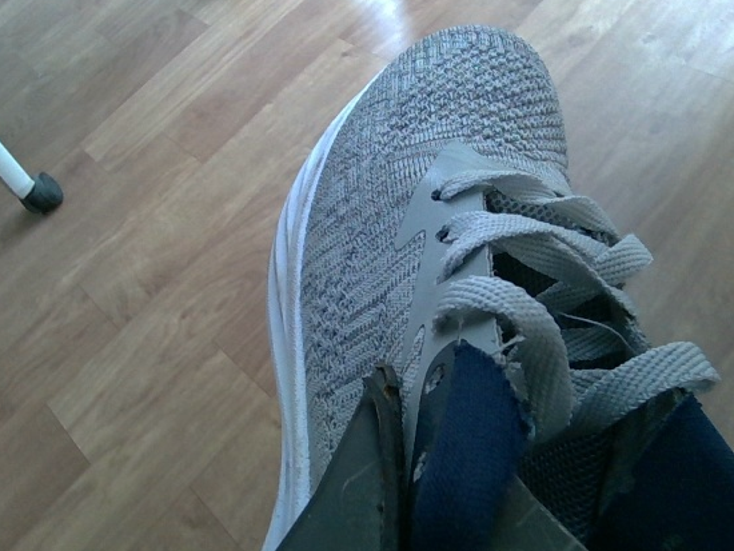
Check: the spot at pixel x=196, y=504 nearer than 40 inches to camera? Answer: Yes
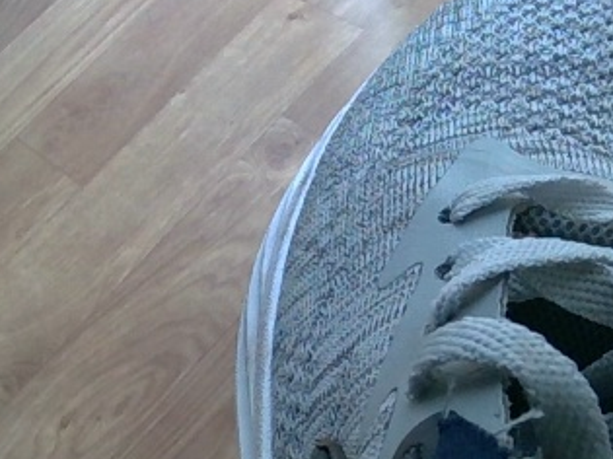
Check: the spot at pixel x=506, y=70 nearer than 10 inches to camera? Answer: Yes
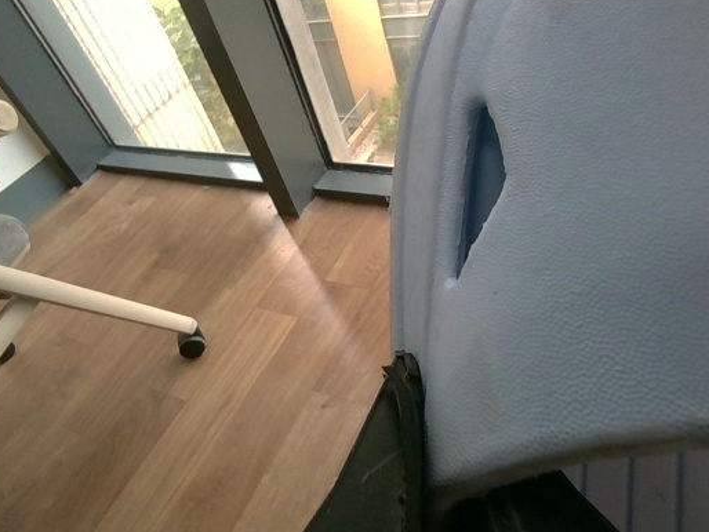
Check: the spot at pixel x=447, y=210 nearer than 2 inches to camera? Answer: No
